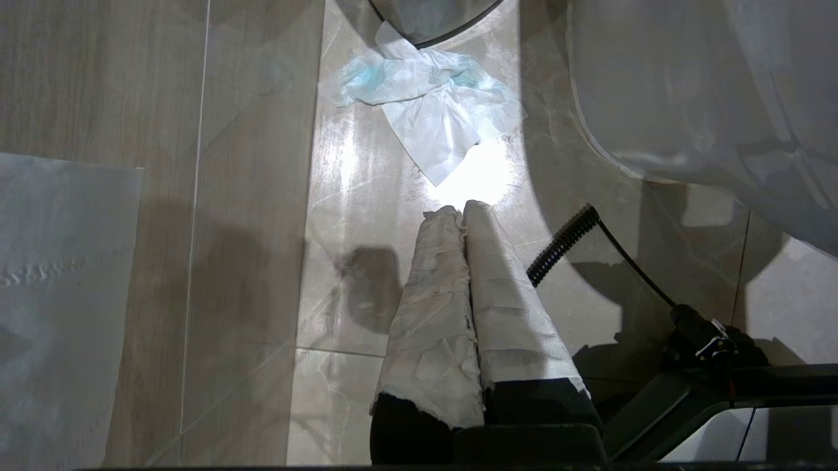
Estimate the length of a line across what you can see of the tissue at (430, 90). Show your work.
True size ≈ 14.1 cm
Edges: (396, 134), (460, 53)
Size in pixels = sqrt((460 - 396)^2 + (134 - 53)^2) = 103 px
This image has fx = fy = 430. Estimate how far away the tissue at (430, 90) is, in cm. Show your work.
Depth = focal length * true size / size in pixels = 430 * 14.1 / 103 = 58.9 cm
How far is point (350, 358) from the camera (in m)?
0.603
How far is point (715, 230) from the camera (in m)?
0.600
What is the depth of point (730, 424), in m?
0.348
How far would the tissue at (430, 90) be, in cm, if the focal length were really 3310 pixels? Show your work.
Depth = focal length * true size / size in pixels = 3310 * 14.1 / 103 = 453.1 cm
